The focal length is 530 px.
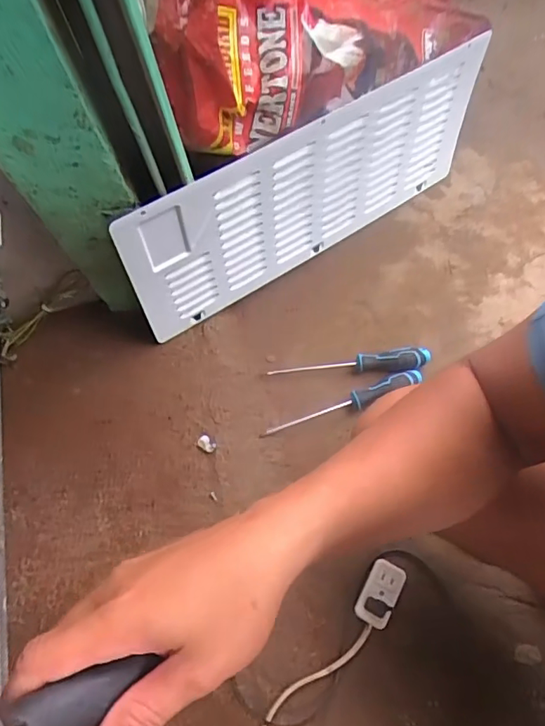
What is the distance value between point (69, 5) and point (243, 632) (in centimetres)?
46.8

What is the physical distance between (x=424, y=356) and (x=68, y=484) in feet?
1.85

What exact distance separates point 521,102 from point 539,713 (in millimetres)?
1023

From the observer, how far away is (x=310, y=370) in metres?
0.82

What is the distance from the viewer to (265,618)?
10.65 inches

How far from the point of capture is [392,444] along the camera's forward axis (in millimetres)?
362

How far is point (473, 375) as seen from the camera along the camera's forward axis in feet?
1.26

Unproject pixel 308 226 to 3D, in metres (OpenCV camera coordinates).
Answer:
(0.057, -0.217, 0.834)

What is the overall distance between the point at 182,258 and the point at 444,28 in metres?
0.56

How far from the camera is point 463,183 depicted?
3.154ft

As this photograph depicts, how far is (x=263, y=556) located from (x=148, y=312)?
536 millimetres

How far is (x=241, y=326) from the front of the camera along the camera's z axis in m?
0.85

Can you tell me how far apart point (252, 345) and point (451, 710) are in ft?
1.85

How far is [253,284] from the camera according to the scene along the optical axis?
2.784 feet

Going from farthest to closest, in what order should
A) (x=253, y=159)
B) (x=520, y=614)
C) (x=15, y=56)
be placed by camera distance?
(x=520, y=614)
(x=253, y=159)
(x=15, y=56)

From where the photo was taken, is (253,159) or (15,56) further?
(253,159)

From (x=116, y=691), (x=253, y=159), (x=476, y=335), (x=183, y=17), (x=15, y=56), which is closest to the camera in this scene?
(x=116, y=691)

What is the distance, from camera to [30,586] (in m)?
0.72

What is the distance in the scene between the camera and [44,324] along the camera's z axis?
82.5 centimetres

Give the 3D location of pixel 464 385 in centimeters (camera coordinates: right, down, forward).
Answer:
(13.9, 1.6, 38.2)

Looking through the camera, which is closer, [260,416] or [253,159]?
[253,159]

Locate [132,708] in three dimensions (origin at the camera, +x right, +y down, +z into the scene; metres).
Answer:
(-0.067, 0.164, 0.250)

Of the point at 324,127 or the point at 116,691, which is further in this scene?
the point at 324,127
